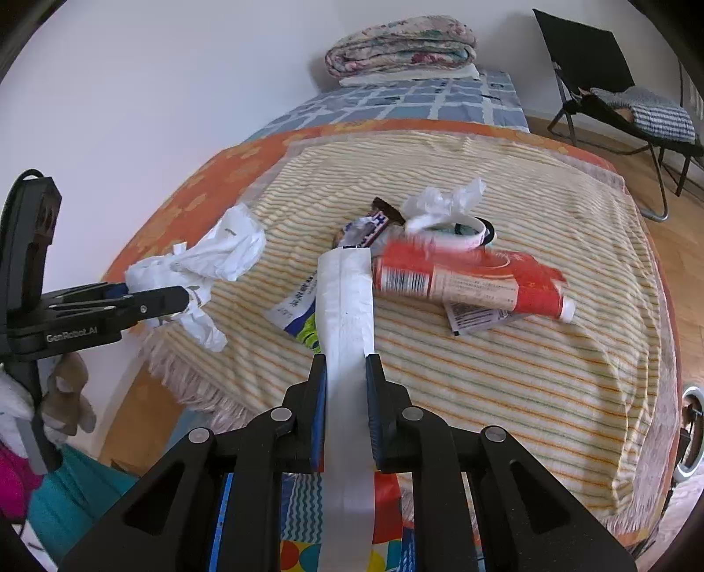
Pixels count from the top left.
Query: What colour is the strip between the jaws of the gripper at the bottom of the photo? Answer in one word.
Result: White
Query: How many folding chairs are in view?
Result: There is one folding chair in view.
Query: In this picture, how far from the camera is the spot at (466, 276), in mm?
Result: 168 millimetres.
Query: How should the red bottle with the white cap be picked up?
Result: Grip it gently around the middle of its body, since it looks crumpled and could bend or slip if squeezed hard.
